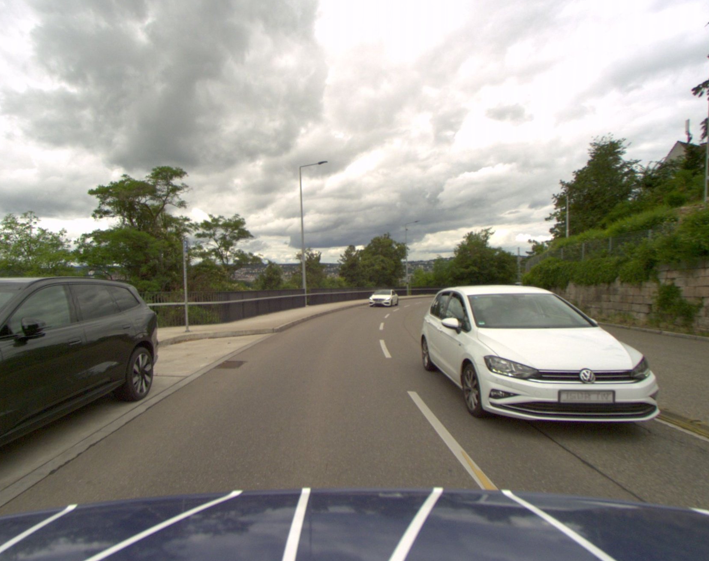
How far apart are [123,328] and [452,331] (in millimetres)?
4739

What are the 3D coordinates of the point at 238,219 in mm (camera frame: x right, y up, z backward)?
(-8656, 4486, -27957)

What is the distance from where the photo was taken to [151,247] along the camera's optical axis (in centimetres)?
1849

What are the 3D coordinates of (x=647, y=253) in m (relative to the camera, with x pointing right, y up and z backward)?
(10.02, 0.92, -15.08)

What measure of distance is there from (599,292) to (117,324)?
1952 centimetres

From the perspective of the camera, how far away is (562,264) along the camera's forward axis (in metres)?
22.9

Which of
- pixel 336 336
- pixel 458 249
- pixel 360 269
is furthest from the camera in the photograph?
pixel 458 249

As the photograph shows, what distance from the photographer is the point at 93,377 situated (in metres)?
4.14

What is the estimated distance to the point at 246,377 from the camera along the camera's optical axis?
23.9 feet

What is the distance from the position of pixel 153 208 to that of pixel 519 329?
23558 mm

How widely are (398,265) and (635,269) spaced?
43828 millimetres

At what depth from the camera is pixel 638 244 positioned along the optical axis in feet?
55.2

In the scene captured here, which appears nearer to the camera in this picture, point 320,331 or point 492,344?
point 492,344

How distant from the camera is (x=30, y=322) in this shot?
3.82 metres

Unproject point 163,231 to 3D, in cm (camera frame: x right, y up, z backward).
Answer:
(-1175, 297, -2253)

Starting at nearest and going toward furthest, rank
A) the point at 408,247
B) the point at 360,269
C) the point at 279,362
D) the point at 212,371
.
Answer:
the point at 212,371 < the point at 279,362 < the point at 360,269 < the point at 408,247

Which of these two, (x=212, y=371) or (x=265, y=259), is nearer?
(x=212, y=371)

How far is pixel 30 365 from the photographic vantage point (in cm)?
320

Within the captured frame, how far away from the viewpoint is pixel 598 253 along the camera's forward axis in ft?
64.7

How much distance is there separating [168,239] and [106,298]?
19.8 m

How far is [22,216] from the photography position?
16.2 metres

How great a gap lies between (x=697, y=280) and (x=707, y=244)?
1.26m

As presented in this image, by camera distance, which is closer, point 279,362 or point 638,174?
point 279,362
